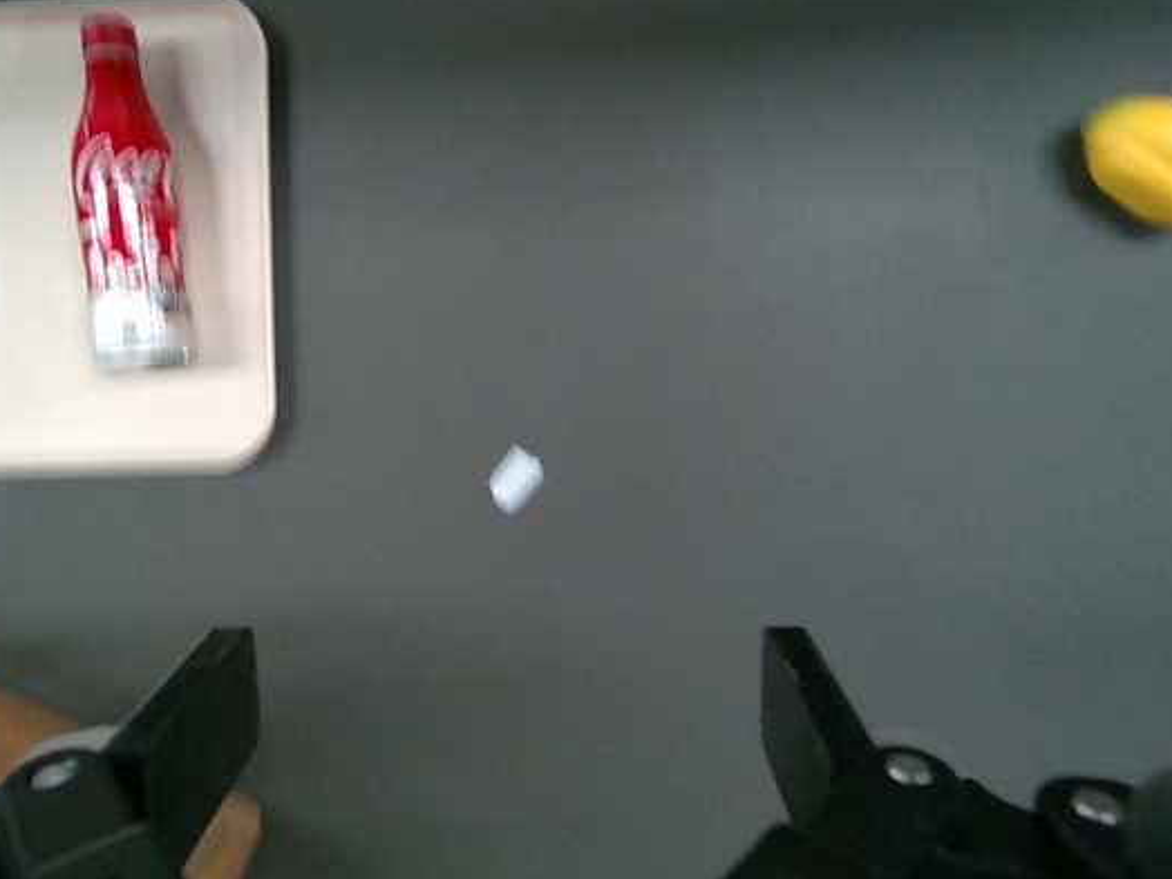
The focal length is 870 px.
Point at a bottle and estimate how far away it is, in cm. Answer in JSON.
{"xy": [124, 168], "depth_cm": 45.2}
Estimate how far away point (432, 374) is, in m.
0.489
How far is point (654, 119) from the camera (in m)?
0.488
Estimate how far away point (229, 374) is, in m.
0.492
